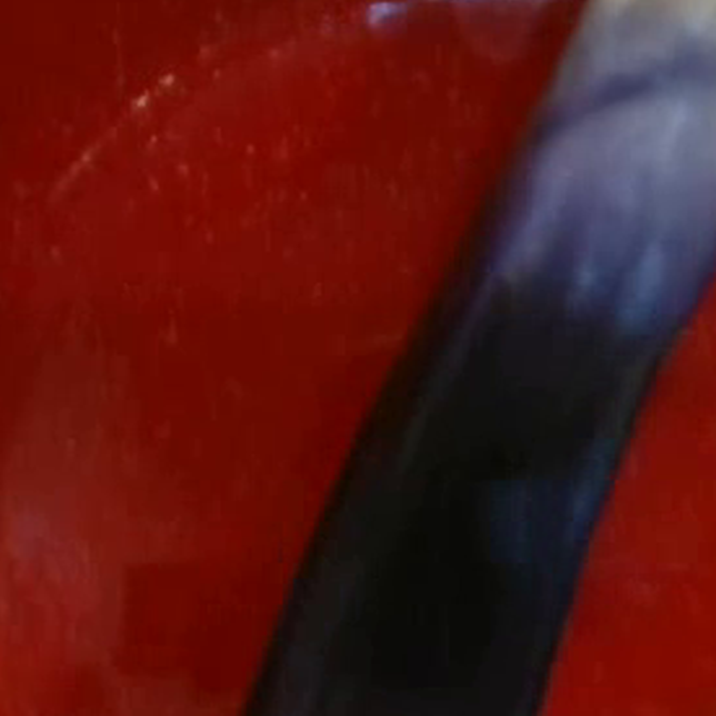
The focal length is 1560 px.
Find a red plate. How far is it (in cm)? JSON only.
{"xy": [22, 416], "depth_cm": 23.8}
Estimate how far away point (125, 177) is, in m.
0.233
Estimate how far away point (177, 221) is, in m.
0.234
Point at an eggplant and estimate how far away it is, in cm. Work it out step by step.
Position in the image: (535, 416)
Edge pixels: (391, 384), (613, 471)
Apparent size = sqrt((613 - 391)**2 + (471 - 384)**2) = 238 px
Real size ~ 3.2 cm
Distance from the camera = focal length * real size / apparent size = 1560 * 3.2 / 238 = 21.0 cm
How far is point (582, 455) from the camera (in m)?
0.208
